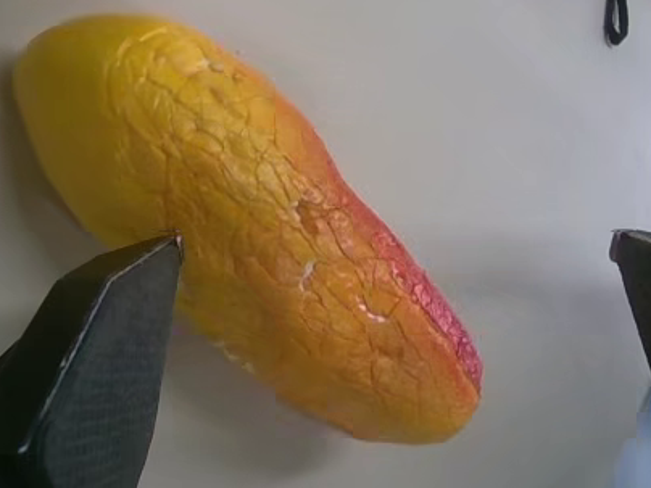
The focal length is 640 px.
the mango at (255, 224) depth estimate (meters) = 0.11
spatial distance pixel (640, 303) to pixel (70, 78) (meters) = 0.10
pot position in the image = no pot in view
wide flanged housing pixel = not in the image
